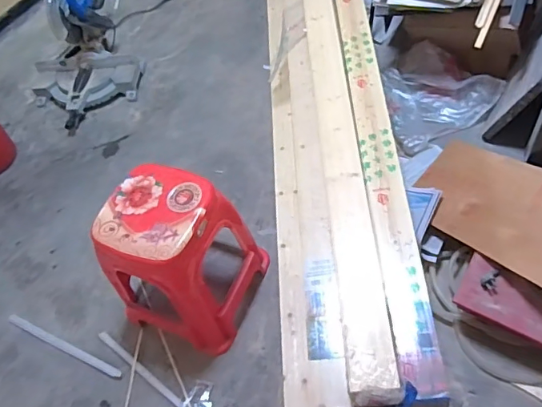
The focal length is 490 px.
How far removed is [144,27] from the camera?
8.588 ft

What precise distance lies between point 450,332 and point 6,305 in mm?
1521

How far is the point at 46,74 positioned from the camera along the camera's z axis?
7.688 feet

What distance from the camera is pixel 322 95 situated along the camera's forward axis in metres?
1.443

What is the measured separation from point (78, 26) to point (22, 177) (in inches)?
30.37

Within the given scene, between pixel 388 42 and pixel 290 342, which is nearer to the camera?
pixel 290 342

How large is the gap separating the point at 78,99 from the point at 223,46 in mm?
732

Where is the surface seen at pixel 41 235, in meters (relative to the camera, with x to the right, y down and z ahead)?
(-0.906, 0.125, 1.926)

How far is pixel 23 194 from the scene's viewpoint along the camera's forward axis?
199.6 centimetres

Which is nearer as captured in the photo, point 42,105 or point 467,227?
point 467,227

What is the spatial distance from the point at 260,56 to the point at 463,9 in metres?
0.929

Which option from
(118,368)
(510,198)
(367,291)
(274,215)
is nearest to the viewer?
(367,291)

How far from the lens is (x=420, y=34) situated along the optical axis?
189.2 centimetres

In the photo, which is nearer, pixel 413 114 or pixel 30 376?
pixel 30 376

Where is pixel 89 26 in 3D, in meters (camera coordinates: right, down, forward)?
(-0.876, -0.851, 2.354)

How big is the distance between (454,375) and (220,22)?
198.4 centimetres

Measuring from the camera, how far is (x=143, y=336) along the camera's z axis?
1.583 m

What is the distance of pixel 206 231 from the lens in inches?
51.00

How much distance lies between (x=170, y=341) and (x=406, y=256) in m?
0.824

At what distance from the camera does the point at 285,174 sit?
183.7 centimetres

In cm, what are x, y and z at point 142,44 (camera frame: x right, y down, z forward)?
(-66.2, -82.1, 252.3)

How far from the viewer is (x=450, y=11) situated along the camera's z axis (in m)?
1.711

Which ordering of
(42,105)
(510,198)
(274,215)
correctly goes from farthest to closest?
1. (42,105)
2. (274,215)
3. (510,198)
